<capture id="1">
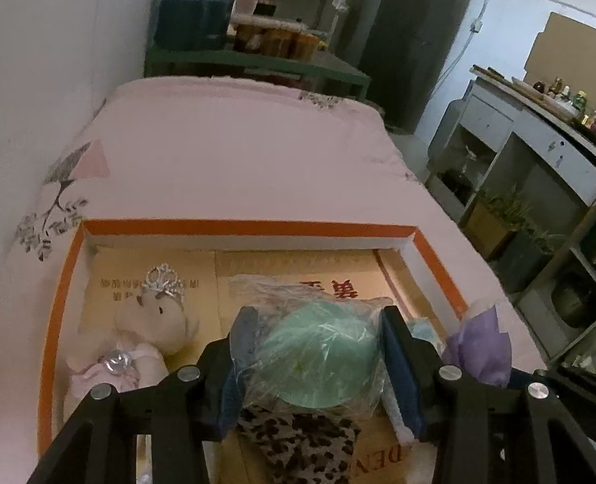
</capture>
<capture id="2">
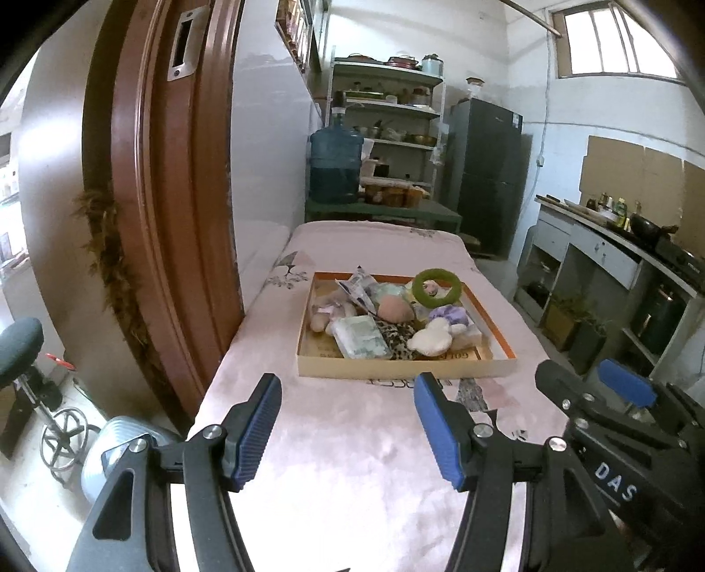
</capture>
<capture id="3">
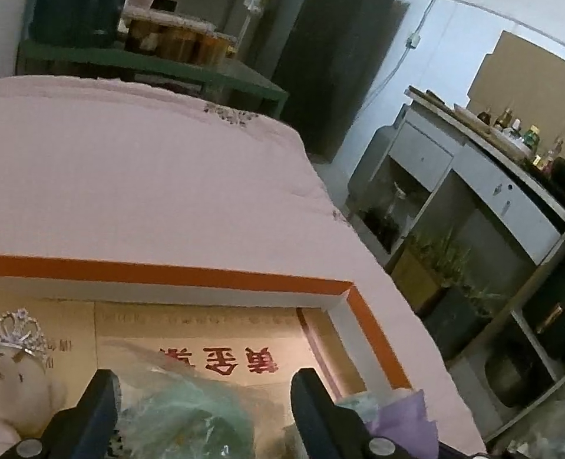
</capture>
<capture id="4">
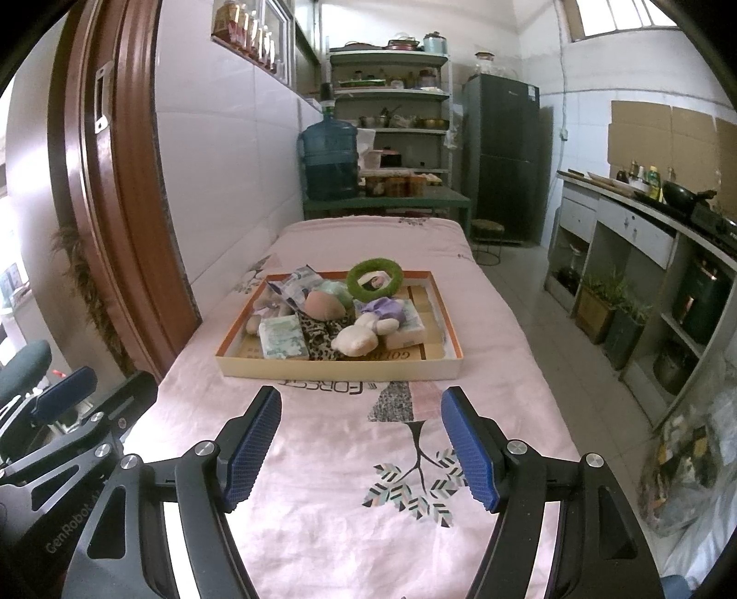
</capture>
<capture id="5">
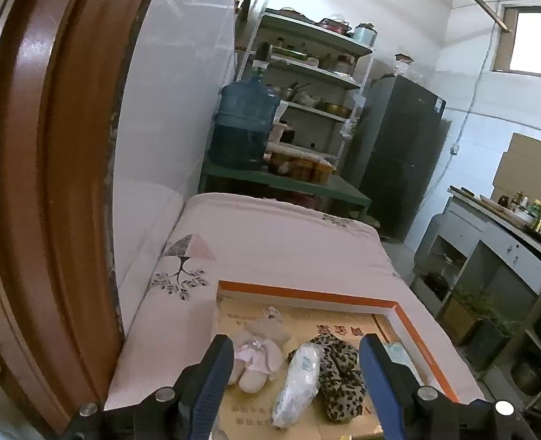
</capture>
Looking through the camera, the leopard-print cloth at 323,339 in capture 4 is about 14.1in away.
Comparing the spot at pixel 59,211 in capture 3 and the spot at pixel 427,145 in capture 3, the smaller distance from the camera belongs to the spot at pixel 59,211 in capture 3.
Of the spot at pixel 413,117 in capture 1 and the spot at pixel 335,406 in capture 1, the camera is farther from the spot at pixel 413,117 in capture 1.
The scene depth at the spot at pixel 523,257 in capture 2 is 65.8in.
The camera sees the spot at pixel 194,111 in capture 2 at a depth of 7.6in.
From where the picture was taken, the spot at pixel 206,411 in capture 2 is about 10.2in away.
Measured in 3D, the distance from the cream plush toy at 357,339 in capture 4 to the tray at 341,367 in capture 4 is 1.4in.
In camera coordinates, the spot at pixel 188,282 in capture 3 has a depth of 8.3in.
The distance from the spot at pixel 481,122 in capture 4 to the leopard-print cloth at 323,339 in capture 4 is 87.7in.
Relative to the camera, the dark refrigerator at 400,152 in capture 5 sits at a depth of 85.0in.
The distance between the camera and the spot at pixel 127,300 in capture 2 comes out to 11.8in.
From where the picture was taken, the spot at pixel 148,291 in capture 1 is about 6.4in away.
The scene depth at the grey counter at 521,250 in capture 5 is 34.5in.
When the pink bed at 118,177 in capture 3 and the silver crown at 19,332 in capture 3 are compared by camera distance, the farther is the pink bed.
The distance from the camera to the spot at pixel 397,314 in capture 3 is 13.7in.
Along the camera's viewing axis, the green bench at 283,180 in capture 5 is 48.0in out.
